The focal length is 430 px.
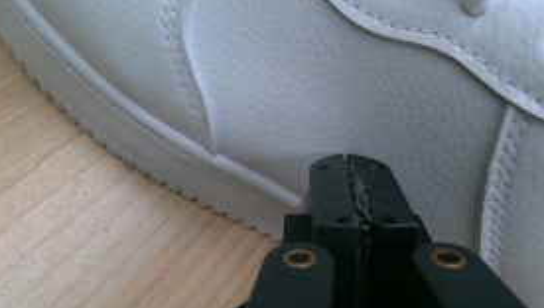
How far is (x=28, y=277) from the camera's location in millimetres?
117

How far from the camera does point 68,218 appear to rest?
0.126 m

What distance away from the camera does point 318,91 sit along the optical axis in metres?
0.111

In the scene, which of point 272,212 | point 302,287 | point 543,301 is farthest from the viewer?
point 272,212

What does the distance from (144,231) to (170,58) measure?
52mm

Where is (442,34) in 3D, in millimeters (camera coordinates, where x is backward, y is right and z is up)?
(-95, 38, 27)

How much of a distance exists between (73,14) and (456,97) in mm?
97

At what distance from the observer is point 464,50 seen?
0.310 ft

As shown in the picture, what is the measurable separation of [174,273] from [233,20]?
7.4 cm

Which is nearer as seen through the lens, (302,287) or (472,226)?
(302,287)

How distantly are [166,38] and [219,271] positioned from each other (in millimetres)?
69

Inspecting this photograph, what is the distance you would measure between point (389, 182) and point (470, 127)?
2.7cm

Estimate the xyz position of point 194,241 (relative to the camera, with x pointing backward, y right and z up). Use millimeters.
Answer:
(-134, -24, -27)

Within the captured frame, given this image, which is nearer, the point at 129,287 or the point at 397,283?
the point at 397,283

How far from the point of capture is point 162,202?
0.136 meters

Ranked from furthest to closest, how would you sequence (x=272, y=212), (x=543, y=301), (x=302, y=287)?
(x=272, y=212) > (x=543, y=301) > (x=302, y=287)

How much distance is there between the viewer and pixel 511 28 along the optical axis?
0.091 meters

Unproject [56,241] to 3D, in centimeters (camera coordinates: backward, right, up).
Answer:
(-12.2, -6.0, -2.5)

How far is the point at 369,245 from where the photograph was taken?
79 millimetres

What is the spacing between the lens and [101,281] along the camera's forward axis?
122mm

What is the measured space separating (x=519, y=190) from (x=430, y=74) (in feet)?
0.117

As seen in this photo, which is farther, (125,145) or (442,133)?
(125,145)

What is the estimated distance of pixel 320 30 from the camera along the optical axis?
4.14 inches
